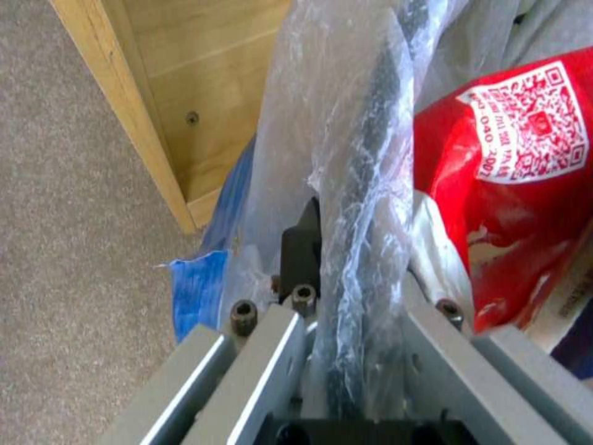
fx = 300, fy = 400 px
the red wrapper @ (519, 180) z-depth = 11.9 centimetres.
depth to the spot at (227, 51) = 37.8 centimetres.
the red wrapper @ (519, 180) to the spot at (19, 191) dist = 49.4 centimetres.
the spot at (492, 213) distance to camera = 12.6 centimetres.
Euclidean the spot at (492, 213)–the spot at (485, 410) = 8.2 centimetres.
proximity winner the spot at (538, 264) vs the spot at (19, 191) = The spot at (538, 264).
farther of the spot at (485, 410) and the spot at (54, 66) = The spot at (54, 66).
